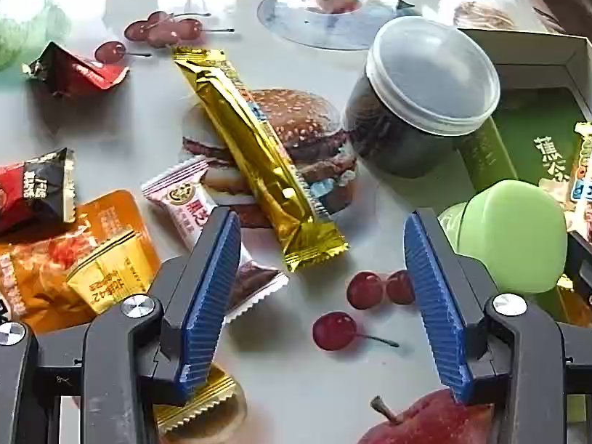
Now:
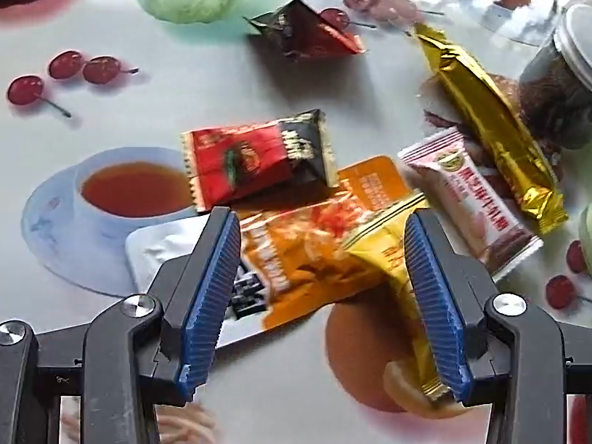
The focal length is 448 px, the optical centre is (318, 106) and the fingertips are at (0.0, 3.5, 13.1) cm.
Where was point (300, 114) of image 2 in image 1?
[45, 154]
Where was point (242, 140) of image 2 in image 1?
out of view
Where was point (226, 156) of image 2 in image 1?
out of view
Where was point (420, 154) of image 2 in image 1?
[160, 186]
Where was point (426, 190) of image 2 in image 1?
[162, 222]
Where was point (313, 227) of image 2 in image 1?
[48, 260]
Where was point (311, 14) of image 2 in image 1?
[65, 55]
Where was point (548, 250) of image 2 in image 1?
[314, 284]
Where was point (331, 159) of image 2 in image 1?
[71, 195]
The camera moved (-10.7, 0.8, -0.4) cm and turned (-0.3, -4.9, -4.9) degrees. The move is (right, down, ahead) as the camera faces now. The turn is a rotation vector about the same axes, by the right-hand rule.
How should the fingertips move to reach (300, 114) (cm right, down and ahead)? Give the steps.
In image 1: (45, 154)
Lens distortion: too large to triangulate
Depth by eye: about 20.2 cm
Right of the camera = (x - centre x) * depth / focal length = (300 - 318) * 20.2 / 448 = -0.8 cm
Down from the camera = (y - centre y) * depth / focal length = (114 - 106) * 20.2 / 448 = 0.4 cm
From the fingertips = (right, down, depth) - fingertips = (-0.8, 0.4, 20.2) - (0.0, 3.5, 13.1) = (-0.8, -3.1, 7.1) cm
Would the fingertips close on that exact spot? no
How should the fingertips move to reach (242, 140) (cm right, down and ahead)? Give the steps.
In image 1: out of view, so can't triangulate
Depth by eye: about 18.8 cm
Right of the camera = (x - centre x) * depth / focal length = (242 - 318) * 18.8 / 448 = -3.2 cm
Down from the camera = (y - centre y) * depth / focal length = (140 - 106) * 18.8 / 448 = 1.4 cm
From the fingertips = (right, down, depth) - fingertips = (-3.2, 1.4, 18.8) - (0.0, 3.5, 13.1) = (-3.2, -2.1, 5.7) cm
Would the fingertips close on that exact spot? no
